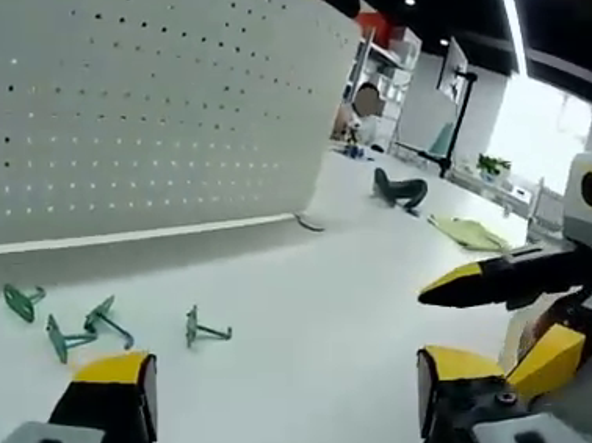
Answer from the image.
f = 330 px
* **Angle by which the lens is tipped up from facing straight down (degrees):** 68°
